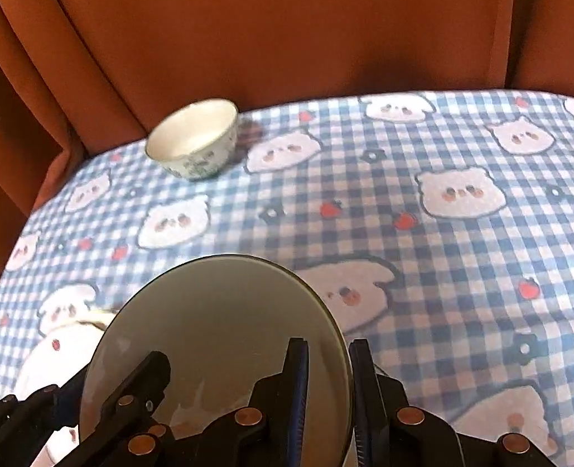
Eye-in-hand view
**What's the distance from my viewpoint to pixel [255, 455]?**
I'd estimate 6.5 cm.

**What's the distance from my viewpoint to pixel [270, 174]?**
I'd estimate 41.7 cm.

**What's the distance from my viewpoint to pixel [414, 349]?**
I'd estimate 24.9 cm.

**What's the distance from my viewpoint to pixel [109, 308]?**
I'd estimate 34.2 cm.

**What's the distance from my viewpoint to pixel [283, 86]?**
I'd estimate 48.4 cm.

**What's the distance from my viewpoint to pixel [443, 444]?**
I'd estimate 5.8 cm.

